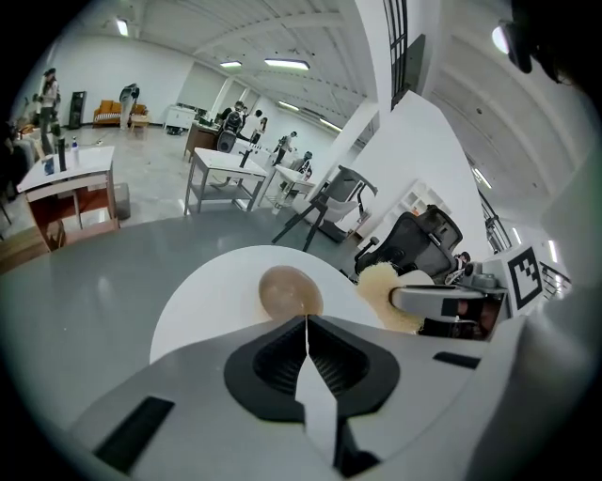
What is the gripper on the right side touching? It is touching a fuzzy, pale yellow, sponge-like object.
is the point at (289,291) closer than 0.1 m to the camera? No
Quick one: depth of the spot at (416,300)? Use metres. It's 0.123 m away.
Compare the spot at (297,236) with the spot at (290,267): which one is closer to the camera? The nearer one is the spot at (290,267).
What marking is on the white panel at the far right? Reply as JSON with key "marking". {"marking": "black and white square fiducial marker"}
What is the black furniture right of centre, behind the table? It is a black office chair.
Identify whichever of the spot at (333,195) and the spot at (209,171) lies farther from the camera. The spot at (333,195) is the farther one.
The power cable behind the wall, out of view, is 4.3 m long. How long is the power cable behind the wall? The power cable is 4.3 m long.
